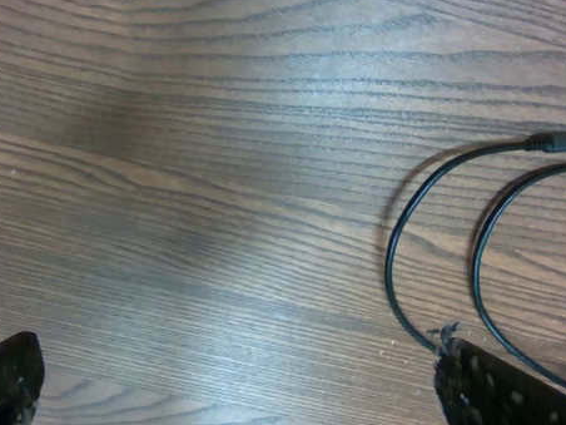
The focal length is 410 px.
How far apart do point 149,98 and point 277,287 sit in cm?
14.5

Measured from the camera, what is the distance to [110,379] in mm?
281

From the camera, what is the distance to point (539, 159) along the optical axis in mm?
268

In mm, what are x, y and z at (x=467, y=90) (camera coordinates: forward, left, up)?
(251, -109, 72)

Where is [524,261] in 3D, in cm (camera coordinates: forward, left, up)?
(28.6, -16.0, -3.3)

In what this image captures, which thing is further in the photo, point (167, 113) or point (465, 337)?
point (465, 337)

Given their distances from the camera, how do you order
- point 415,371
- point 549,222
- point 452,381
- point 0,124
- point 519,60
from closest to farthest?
point 452,381 → point 0,124 → point 519,60 → point 549,222 → point 415,371

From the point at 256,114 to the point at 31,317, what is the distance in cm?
20.4

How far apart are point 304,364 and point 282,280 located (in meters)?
0.068

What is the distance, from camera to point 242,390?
29.4 centimetres

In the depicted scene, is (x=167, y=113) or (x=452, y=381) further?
(x=167, y=113)

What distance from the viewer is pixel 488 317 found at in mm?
293

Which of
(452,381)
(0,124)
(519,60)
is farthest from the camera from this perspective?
(519,60)

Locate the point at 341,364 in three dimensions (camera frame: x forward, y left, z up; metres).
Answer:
(0.296, -0.041, -0.108)

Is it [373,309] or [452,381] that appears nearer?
[452,381]

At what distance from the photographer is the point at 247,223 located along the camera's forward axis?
259 mm

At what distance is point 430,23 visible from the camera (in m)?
0.238

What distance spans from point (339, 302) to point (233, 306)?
2.85 inches

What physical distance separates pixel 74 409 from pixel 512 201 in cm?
33.7

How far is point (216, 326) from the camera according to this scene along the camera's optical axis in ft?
0.909

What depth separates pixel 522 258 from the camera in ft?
0.938

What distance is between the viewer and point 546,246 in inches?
11.21

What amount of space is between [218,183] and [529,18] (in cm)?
20.2
